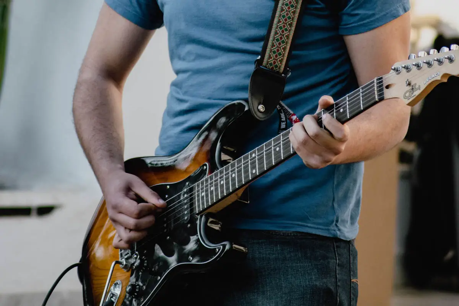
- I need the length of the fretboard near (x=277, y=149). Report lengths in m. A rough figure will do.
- approximately 0.4m
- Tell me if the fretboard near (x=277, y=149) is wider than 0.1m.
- no
